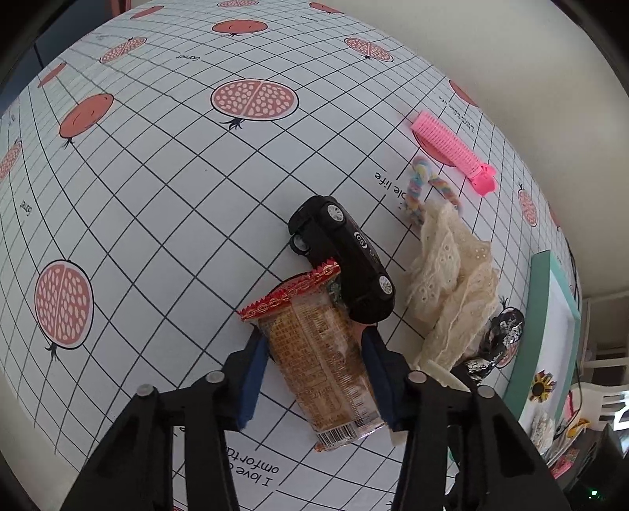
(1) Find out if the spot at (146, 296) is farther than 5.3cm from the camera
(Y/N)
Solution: Y
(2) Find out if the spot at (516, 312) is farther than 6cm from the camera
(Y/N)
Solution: Y
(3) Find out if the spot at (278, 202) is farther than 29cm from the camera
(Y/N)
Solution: N
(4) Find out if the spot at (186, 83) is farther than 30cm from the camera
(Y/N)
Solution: N
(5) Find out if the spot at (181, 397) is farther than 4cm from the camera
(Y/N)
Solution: Y
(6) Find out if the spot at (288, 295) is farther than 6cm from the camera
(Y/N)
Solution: Y
